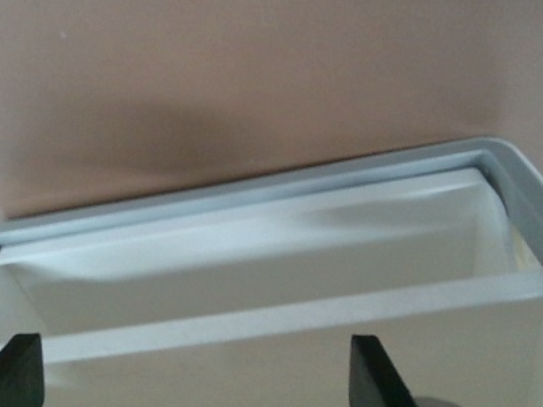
sideways and vertical correction to aim the gripper at the cream drawer fronts at pixel [264, 378]? -> Right: 0.026 meters, then down: 0.038 meters
Along the gripper's forward direction, how far do the fingertips have left to the cream drawer fronts at pixel [264, 378]? -> 0.066 meters
